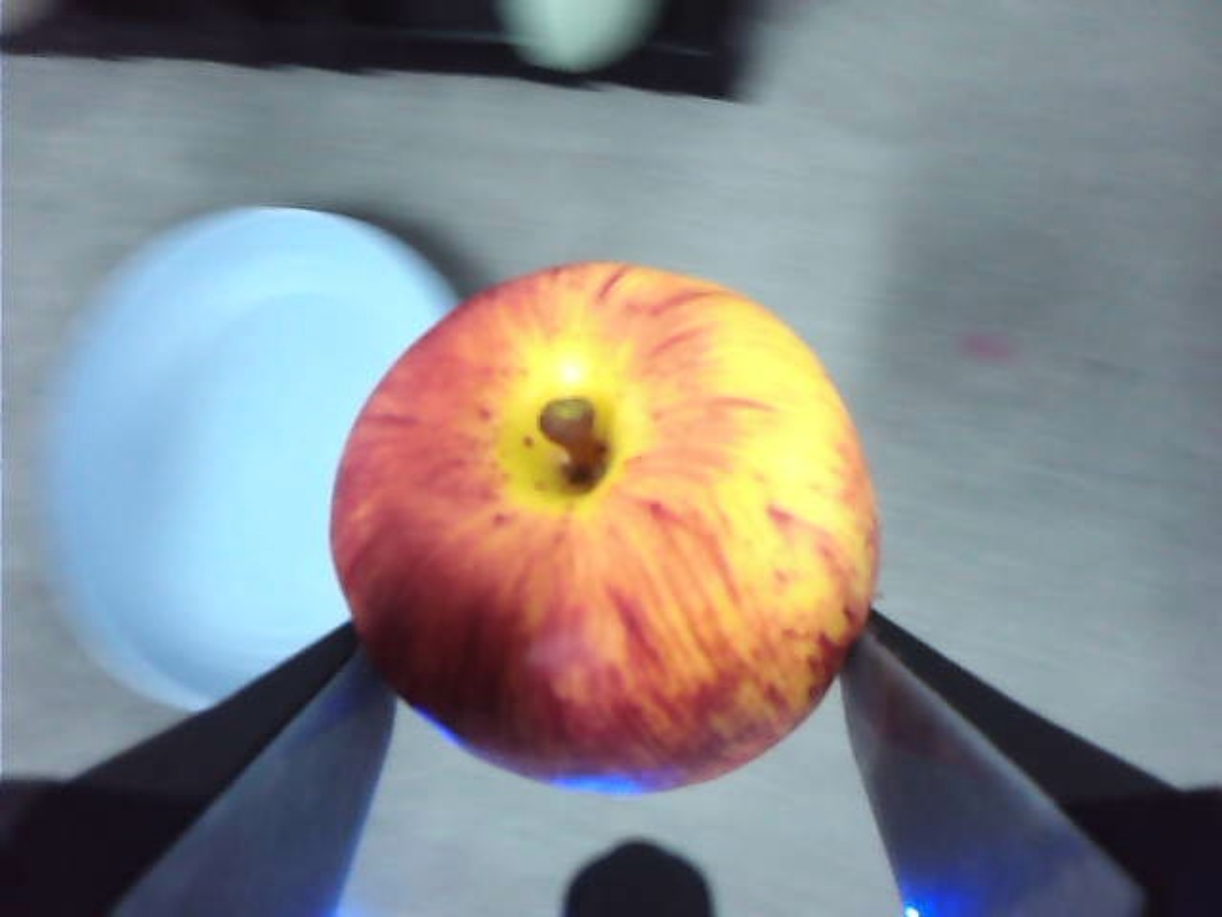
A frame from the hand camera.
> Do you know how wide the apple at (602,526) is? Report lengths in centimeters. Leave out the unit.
6.8
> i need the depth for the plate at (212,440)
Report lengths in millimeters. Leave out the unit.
377
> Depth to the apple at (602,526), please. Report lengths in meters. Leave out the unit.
0.095
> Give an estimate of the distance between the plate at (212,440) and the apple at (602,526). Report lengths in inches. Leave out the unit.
13.1
